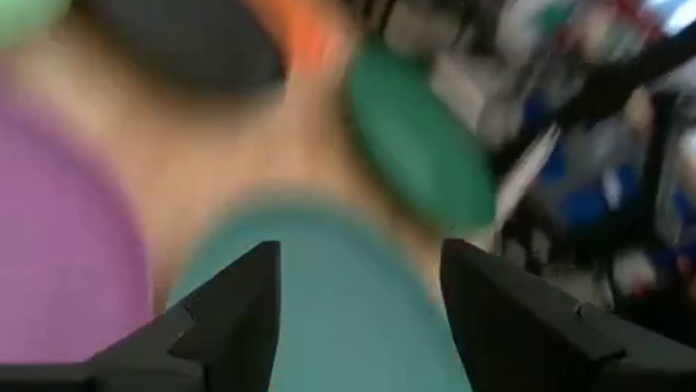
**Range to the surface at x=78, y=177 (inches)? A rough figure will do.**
About 10 in.

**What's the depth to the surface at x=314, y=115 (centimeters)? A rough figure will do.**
About 49 cm.

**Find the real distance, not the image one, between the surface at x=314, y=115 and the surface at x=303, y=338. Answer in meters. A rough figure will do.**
About 0.24 m.

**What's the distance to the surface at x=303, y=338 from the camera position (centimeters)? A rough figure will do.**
About 31 cm.

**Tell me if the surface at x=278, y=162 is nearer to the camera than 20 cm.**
No.

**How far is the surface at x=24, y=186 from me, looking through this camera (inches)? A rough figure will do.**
About 9 in.

